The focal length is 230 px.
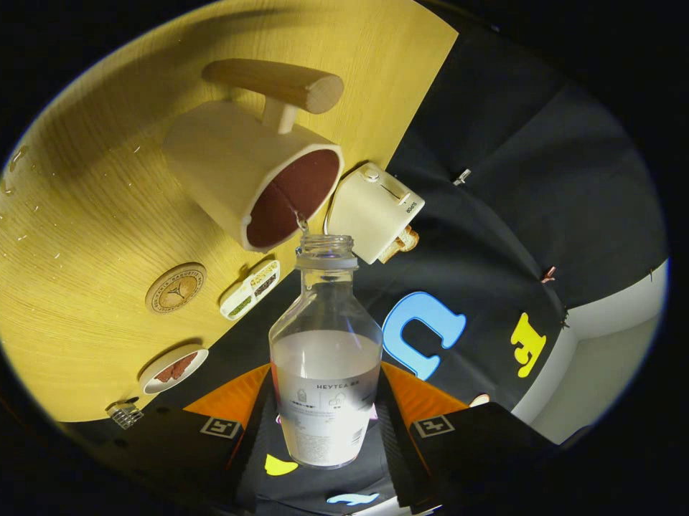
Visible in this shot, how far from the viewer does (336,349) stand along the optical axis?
0.319 ft

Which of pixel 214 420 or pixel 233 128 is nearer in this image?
pixel 214 420

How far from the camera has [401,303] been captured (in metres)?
0.776

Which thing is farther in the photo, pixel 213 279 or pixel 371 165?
pixel 371 165

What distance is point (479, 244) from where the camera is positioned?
3.149 feet

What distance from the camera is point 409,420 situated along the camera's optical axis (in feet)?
0.234

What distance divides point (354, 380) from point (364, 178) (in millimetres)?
433

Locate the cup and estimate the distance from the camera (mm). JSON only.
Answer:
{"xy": [252, 175], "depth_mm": 81}

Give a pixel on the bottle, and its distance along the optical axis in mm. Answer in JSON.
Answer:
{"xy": [324, 358], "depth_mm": 95}

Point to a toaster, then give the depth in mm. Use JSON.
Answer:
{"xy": [375, 209], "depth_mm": 443}

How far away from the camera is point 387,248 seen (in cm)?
52.7

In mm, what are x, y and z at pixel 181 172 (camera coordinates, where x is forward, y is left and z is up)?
(100, 90, 57)

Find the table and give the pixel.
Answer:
(94, 236)

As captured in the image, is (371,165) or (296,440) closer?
(296,440)

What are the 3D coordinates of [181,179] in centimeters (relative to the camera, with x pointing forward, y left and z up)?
(10.6, 9.4, 5.4)

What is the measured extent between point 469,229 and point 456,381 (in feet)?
2.470

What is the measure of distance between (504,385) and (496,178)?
43.94 inches

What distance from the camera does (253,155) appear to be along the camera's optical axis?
8.2 cm

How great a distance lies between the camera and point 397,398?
90 mm

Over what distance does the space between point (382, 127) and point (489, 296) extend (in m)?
0.858

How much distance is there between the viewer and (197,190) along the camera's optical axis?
9.8 centimetres

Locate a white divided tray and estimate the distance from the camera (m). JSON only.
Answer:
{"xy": [250, 290], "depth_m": 0.363}

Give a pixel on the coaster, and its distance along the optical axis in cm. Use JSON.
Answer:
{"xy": [176, 287], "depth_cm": 19.8}
